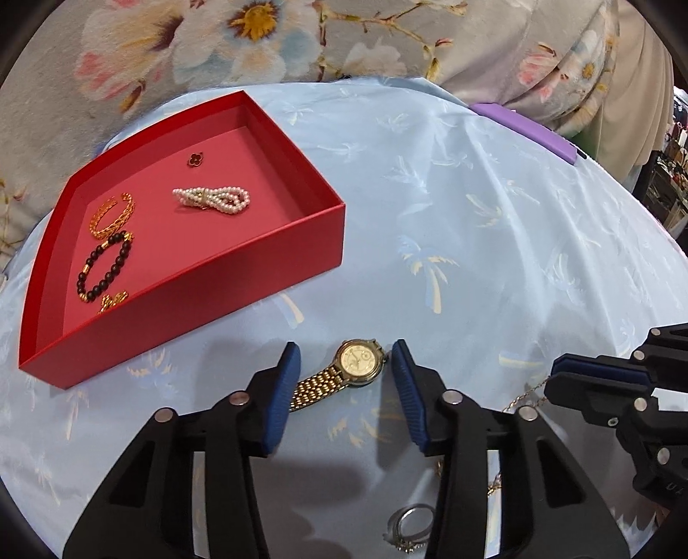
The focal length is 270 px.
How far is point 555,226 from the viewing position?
19.2 centimetres

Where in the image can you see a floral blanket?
(258, 43)

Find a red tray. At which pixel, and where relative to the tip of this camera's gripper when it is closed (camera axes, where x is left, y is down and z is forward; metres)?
(267, 262), offset (0.037, -0.043, -0.006)

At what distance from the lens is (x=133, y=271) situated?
0.154 m

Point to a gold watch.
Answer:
[353, 370]

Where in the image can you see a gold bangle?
(112, 215)

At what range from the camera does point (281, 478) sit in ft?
0.291

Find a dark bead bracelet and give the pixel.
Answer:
(105, 267)

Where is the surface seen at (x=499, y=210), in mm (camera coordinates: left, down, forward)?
(-136, -61, 197)

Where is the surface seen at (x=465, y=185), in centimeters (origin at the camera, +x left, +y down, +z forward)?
(-11.4, -8.8, 22.0)

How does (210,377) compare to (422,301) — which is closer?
(210,377)

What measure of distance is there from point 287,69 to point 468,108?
36.6 cm

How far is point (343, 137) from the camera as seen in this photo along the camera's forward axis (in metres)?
0.261

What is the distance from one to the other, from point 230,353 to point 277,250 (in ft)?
0.196

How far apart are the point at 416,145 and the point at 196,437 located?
0.994 ft

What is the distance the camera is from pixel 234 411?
6.9 centimetres

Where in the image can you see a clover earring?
[196, 160]

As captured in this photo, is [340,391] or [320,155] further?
[320,155]

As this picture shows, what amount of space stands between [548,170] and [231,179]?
41.3 cm

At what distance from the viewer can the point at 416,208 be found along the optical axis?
19.7 centimetres

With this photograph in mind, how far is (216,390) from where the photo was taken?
4.47 inches

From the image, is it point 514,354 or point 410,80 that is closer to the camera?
point 514,354

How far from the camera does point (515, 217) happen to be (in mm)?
195
